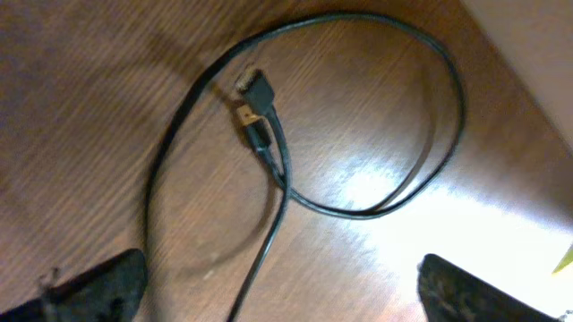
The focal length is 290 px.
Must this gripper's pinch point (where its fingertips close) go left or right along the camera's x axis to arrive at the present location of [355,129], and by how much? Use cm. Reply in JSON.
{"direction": "right", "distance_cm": 5.5}

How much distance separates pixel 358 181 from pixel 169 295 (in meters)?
0.161

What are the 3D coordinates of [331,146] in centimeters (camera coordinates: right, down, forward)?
(3.5, -1.1, 21.7)

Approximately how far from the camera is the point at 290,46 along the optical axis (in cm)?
19.6

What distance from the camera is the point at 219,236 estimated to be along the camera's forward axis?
205mm

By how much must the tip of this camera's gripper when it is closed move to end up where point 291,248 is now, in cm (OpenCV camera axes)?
(0.6, 3.2, 12.7)

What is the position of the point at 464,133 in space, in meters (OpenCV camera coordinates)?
(0.155, -0.023, 0.249)

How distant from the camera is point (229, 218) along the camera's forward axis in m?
0.205

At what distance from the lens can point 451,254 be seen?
268 millimetres

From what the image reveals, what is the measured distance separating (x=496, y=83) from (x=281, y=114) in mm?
195

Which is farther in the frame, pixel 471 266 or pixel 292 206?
pixel 471 266

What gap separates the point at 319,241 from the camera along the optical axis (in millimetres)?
227

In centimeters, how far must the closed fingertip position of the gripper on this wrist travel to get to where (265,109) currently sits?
11.8

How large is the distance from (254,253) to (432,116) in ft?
0.588

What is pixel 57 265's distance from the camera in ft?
0.589

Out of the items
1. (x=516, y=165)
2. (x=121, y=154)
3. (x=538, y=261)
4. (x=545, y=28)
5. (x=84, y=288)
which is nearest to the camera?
(x=84, y=288)

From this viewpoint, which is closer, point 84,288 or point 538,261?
point 84,288

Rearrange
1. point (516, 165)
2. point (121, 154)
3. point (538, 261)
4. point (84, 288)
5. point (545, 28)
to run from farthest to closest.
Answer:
point (538, 261) → point (516, 165) → point (545, 28) → point (121, 154) → point (84, 288)

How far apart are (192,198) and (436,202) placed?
0.203m

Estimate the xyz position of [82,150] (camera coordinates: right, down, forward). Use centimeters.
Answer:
(-12.1, -0.6, 17.3)

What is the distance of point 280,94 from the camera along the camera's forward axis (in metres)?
0.200

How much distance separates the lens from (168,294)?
202mm

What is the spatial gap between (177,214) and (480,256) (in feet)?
0.922

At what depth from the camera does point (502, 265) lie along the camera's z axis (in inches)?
11.42

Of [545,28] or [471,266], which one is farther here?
[471,266]

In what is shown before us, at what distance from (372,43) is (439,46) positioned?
2.30 inches

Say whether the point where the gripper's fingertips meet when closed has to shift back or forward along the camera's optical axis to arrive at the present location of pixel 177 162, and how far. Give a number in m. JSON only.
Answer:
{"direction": "forward", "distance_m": 0.094}
